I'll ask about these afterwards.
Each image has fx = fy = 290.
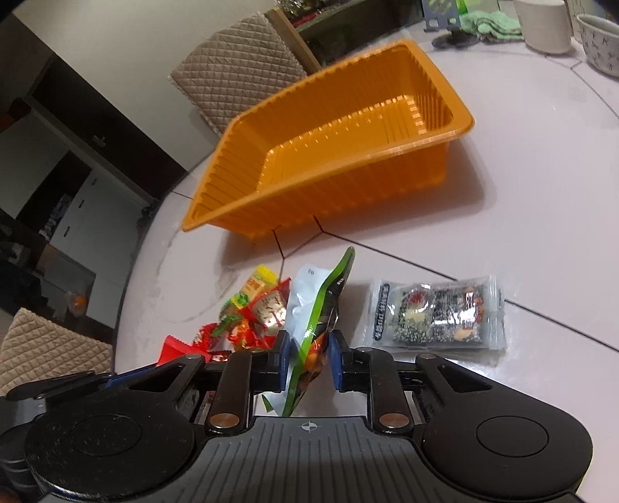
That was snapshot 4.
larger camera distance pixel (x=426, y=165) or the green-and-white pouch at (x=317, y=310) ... pixel (x=426, y=165)
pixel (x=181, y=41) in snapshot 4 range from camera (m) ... 0.868
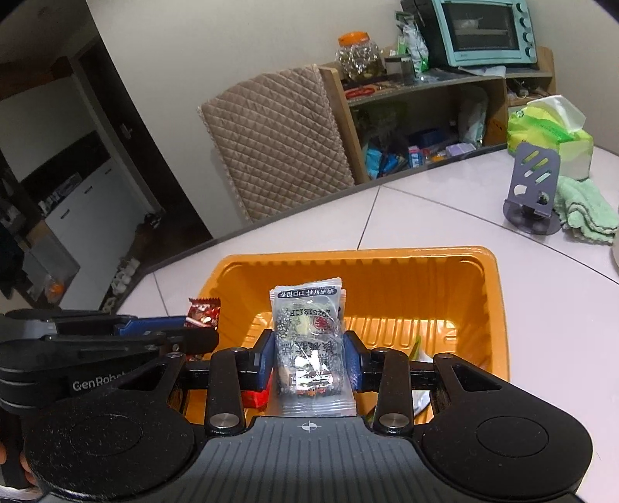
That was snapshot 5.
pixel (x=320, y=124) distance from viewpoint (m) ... 0.902
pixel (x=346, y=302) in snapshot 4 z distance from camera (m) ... 0.217
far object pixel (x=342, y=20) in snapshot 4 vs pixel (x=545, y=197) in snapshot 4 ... pixel (x=342, y=20) in snapshot 4
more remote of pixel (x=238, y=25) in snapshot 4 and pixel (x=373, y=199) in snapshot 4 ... pixel (x=238, y=25) in snapshot 4
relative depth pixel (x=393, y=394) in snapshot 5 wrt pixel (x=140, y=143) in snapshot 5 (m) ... -2.336
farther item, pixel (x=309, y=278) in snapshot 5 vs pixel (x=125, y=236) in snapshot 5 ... pixel (x=125, y=236) in snapshot 5
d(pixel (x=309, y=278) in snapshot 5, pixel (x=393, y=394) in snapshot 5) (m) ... 0.213
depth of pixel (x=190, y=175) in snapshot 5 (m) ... 1.218
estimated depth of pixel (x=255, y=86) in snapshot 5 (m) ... 0.819
